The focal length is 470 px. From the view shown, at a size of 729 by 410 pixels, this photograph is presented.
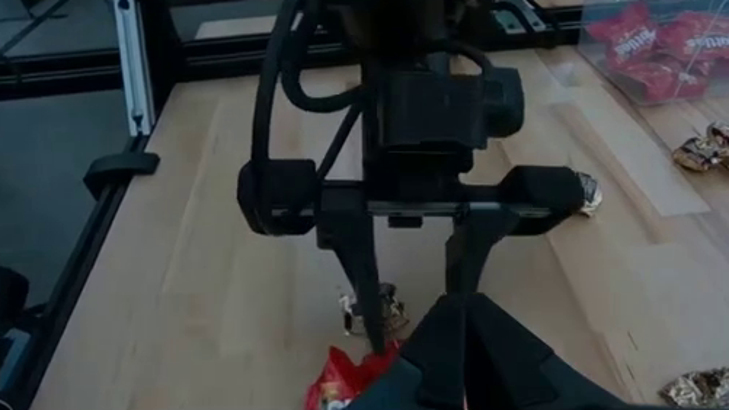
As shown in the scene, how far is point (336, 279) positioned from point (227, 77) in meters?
0.345

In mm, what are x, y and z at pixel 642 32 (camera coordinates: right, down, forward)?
(263, -164, 432)

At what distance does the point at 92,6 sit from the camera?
10.557 feet

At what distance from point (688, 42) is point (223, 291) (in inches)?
17.89

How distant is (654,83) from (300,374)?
431 mm

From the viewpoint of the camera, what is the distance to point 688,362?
253 millimetres

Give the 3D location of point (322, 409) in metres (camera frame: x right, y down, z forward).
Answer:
(-0.022, 0.108, 0.246)

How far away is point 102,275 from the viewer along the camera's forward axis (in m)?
0.352

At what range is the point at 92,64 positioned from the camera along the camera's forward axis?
1.934 feet

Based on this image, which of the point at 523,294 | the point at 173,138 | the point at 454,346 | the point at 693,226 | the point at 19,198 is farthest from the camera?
the point at 19,198

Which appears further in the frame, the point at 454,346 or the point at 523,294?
the point at 523,294

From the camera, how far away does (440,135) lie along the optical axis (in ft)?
0.681

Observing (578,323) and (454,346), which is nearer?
(454,346)

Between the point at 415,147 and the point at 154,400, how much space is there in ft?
0.681

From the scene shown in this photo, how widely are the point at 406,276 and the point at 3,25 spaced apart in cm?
377.2

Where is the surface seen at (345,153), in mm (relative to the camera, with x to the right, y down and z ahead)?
(-16, -47, 438)

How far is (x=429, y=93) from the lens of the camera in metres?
0.207

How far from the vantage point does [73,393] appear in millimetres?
283

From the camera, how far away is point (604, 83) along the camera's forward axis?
19.43 inches

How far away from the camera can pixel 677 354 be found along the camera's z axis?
25.7cm

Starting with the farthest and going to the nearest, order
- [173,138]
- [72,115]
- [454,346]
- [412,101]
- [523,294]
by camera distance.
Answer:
[72,115] → [173,138] → [523,294] → [412,101] → [454,346]

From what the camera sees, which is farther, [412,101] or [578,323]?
[578,323]

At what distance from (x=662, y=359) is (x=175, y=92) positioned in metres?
0.532
